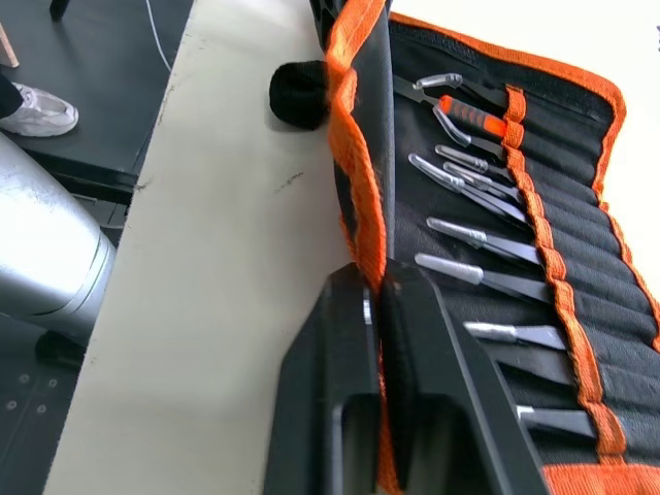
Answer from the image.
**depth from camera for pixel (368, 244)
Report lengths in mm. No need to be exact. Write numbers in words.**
eighty-eight millimetres

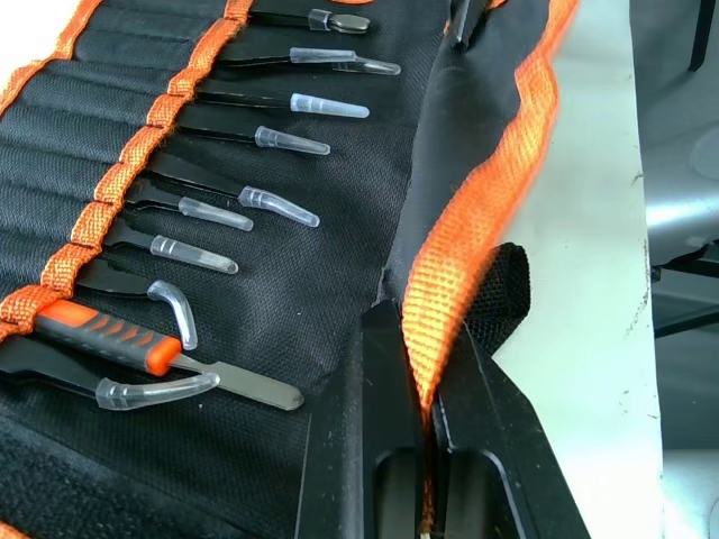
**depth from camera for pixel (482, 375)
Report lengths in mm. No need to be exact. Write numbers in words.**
sixty-six millimetres

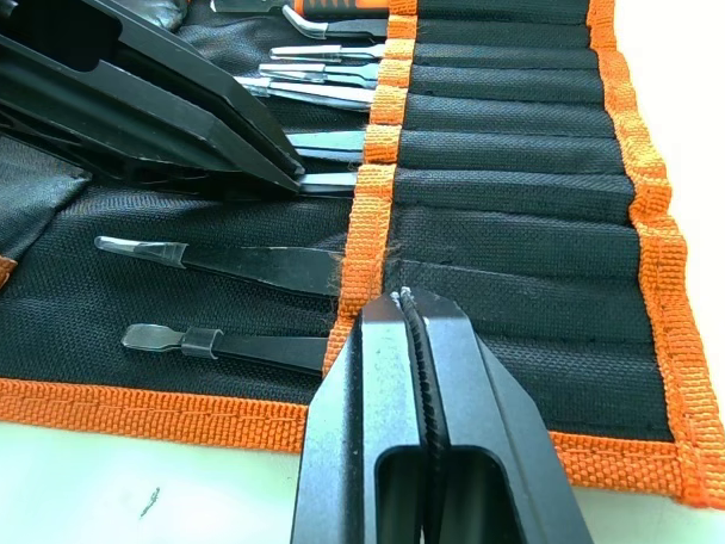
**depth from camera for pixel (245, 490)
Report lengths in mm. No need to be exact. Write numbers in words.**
ninety-five millimetres

